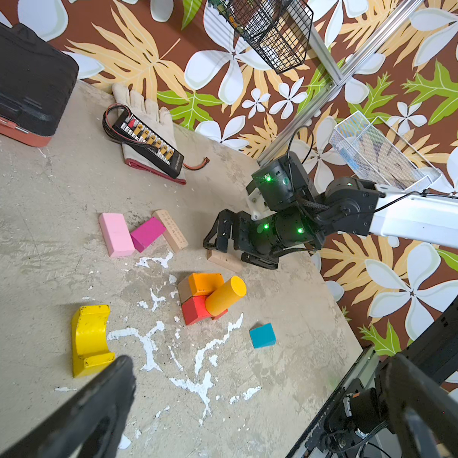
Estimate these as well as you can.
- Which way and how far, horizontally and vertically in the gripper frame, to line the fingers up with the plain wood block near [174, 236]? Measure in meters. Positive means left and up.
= 0.14, -0.12
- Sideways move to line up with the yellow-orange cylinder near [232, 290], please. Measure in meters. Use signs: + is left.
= 0.03
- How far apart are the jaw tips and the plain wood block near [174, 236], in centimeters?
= 37
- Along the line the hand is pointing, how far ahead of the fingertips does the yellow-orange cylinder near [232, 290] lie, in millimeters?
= 207
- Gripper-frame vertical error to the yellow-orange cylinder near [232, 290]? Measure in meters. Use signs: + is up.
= -0.14
